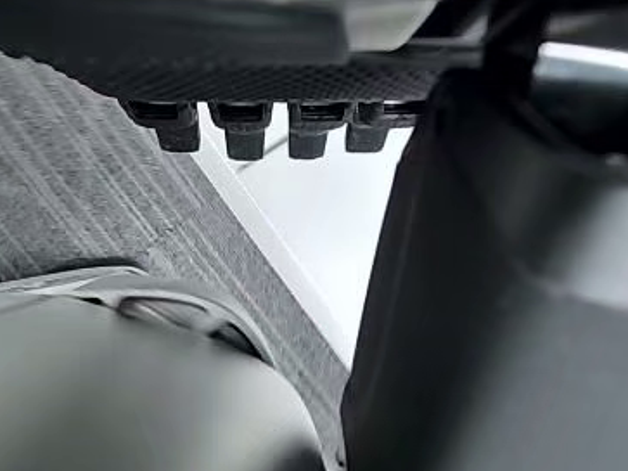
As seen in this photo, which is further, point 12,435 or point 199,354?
point 199,354

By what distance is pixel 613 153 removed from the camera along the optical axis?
5.3cm

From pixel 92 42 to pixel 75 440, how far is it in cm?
5.8

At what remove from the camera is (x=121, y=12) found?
0.176ft

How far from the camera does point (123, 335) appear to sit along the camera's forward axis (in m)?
0.12

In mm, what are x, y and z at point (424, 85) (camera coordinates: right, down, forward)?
(15, -20, 70)

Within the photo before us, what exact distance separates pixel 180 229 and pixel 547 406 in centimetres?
59.1

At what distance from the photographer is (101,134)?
57.2cm

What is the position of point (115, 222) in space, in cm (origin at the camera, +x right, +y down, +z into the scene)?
(-22.9, -1.5, 57.9)

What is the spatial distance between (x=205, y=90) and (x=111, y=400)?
0.06 meters

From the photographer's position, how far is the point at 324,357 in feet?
2.26

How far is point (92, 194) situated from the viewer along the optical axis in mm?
569

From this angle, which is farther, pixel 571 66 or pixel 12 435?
pixel 12 435

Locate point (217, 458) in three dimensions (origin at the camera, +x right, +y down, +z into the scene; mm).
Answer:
(-16, 38, 87)

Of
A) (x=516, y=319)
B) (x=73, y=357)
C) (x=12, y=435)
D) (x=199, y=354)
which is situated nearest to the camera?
(x=516, y=319)

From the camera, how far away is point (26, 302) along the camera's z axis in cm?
13.1

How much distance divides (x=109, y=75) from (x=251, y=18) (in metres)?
0.03

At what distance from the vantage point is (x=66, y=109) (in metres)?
0.56

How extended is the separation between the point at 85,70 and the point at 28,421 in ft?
0.18

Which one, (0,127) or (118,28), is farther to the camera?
(0,127)

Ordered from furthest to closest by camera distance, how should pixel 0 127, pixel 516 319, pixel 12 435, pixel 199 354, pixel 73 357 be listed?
pixel 0 127 → pixel 199 354 → pixel 73 357 → pixel 12 435 → pixel 516 319

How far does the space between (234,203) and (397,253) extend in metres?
0.56

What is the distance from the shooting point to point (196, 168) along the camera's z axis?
61.7 centimetres
